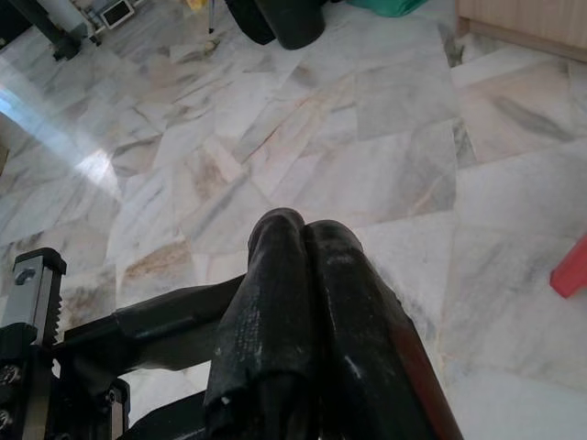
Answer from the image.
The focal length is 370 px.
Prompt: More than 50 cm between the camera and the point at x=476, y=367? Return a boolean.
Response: true

